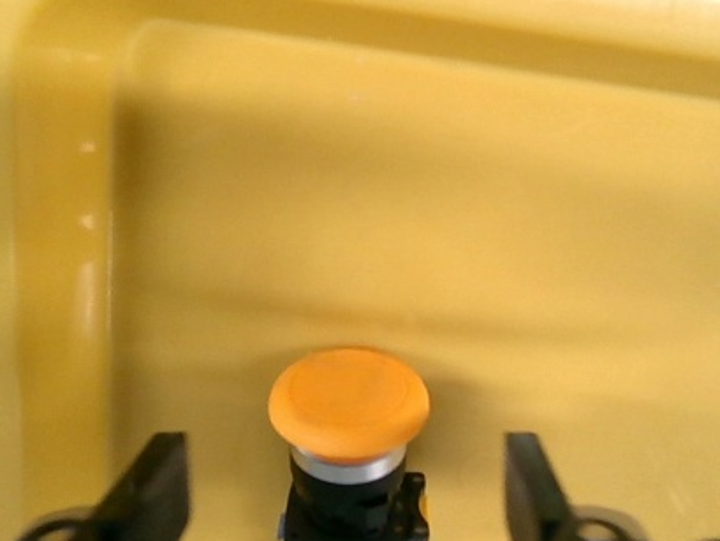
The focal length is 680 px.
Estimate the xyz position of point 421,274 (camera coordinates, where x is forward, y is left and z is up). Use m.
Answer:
(0.178, -0.016, -0.001)

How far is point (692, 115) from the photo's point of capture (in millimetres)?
163

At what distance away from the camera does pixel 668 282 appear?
0.178 meters

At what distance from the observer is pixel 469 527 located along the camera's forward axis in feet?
0.680

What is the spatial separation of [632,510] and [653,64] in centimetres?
13.1

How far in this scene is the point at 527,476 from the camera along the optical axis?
0.134 meters

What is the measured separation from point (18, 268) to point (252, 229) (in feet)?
0.177

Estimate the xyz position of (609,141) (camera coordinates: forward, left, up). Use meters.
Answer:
(0.165, -0.062, 0.032)

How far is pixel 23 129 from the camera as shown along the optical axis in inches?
5.41

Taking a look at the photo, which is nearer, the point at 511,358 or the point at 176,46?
the point at 176,46

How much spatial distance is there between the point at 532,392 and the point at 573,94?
0.268 feet

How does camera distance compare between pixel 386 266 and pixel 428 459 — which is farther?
pixel 428 459

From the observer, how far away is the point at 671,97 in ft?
0.529

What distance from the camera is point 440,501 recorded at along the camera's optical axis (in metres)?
0.204

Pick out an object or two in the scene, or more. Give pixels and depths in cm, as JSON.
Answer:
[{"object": "yellow tray", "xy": [39, 157], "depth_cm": 14.3}, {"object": "yellow-orange cap", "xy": [351, 411], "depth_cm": 16.1}]

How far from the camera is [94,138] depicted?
15.6cm

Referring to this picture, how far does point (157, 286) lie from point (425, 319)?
71 millimetres

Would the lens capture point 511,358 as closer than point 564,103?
No
